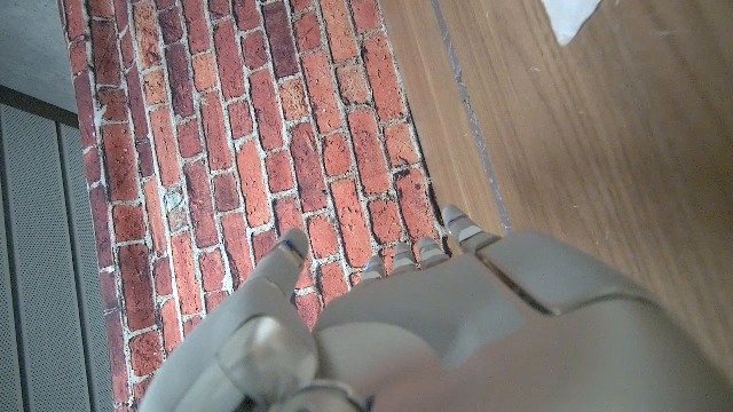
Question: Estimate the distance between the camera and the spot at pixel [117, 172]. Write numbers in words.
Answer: sixty-three centimetres

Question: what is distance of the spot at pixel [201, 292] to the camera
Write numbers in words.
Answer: fifty-eight centimetres

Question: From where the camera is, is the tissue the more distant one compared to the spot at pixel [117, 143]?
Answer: nope

